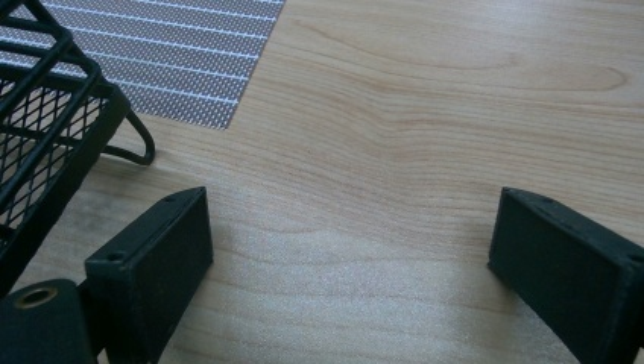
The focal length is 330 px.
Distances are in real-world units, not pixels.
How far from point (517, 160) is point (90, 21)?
19.3cm

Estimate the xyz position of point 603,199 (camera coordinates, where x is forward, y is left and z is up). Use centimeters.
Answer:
(10.9, -9.4, -0.6)

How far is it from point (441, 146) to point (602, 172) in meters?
0.056

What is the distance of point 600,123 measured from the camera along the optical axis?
12.4cm

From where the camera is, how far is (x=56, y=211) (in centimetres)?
7.5

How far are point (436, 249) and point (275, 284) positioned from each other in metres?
0.050

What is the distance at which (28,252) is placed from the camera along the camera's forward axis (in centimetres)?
7.1

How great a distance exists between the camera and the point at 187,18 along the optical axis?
6.02 inches

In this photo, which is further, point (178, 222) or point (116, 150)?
point (116, 150)

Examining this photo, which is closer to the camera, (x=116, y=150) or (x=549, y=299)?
(x=549, y=299)

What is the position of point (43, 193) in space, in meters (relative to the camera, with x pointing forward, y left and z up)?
(0.072, 0.061, -0.003)

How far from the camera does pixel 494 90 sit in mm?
132

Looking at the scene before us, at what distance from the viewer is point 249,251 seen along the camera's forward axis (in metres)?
0.102

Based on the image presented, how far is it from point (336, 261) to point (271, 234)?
0.87 inches

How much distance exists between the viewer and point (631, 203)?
0.108 meters

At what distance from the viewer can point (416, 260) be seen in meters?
0.100

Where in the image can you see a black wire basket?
(46,120)

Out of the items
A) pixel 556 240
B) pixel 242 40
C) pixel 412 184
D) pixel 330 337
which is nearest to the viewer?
pixel 556 240
